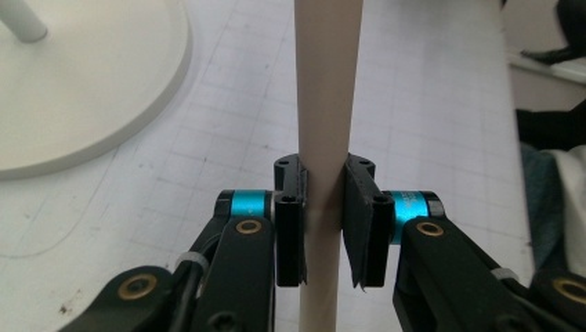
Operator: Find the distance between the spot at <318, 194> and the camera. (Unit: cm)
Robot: 9.1 cm.
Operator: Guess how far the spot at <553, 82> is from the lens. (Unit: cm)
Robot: 105.3 cm.
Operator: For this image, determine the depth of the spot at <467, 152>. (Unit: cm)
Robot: 21.7 cm.
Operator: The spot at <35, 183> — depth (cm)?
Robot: 17.8 cm.
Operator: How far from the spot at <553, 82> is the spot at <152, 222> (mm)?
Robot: 1374 mm.
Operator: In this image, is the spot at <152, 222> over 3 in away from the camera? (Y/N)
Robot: Y.
